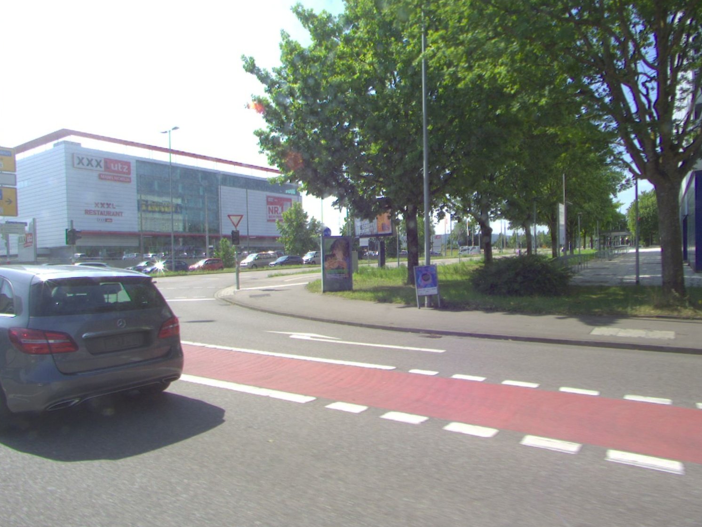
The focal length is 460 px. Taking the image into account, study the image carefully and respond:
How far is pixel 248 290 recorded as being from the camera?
937 inches

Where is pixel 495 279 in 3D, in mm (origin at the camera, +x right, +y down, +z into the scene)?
(5043, 519, 15893)

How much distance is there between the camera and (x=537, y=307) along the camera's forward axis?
499 inches

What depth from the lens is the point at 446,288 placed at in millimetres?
19731

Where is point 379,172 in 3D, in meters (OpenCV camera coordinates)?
(1.18, -3.54, 18.58)

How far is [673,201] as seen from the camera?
10935 millimetres

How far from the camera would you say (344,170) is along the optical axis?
942 inches

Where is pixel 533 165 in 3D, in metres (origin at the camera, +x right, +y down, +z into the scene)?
(12.39, -6.43, 30.80)

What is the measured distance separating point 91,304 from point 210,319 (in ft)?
30.2

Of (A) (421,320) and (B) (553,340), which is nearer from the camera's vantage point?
(B) (553,340)

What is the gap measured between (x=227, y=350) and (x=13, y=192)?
57.3 ft

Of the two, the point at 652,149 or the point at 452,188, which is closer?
the point at 652,149

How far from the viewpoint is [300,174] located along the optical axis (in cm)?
2088

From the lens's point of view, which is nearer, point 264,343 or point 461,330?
point 264,343

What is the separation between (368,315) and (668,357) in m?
7.52

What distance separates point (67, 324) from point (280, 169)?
64.0 ft

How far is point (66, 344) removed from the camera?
4.24m

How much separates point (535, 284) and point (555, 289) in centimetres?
80

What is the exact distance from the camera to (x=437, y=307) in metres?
14.2

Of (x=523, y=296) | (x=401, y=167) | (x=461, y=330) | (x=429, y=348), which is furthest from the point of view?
(x=401, y=167)

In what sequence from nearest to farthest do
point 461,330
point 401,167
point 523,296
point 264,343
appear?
point 264,343 → point 461,330 → point 523,296 → point 401,167

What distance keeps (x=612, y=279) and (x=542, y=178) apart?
11467mm

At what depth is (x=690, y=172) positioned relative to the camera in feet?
36.2
